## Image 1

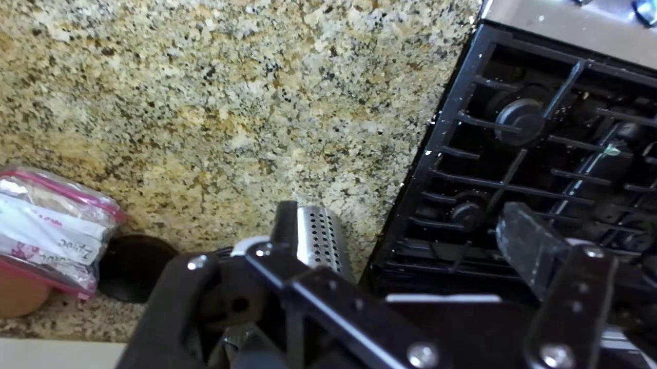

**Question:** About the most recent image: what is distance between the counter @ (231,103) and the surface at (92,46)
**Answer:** About 7.1 inches.

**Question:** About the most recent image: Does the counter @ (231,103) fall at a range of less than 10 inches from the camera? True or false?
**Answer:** false

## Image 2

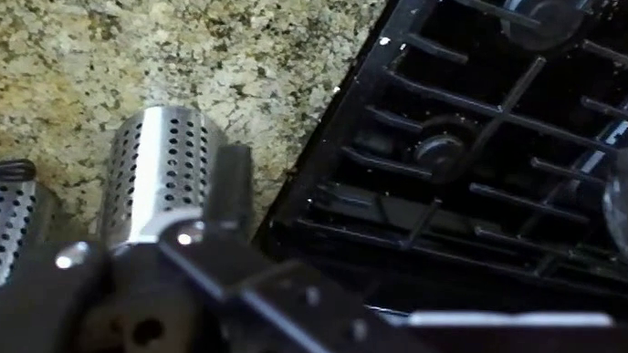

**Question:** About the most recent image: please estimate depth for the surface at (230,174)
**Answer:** 5.5 inches.

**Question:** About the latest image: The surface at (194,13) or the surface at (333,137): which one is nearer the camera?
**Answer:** Pretty sure it's the surface at (194,13).

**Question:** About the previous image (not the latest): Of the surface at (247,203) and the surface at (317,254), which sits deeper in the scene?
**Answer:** Probably the surface at (247,203).

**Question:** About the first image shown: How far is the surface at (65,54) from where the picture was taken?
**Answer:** Somewhere near 18.9 inches.

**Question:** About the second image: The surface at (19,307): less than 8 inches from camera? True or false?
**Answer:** true

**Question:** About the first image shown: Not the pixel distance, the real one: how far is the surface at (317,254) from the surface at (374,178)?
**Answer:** Close to 6.8 inches.

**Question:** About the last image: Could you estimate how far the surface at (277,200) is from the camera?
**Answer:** Roughly 30.5 inches from the viewpoint.

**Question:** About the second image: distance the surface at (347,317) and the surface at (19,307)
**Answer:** Somewhere around 1.8 inches.

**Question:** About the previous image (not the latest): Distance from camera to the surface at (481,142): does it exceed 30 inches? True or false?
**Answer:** false

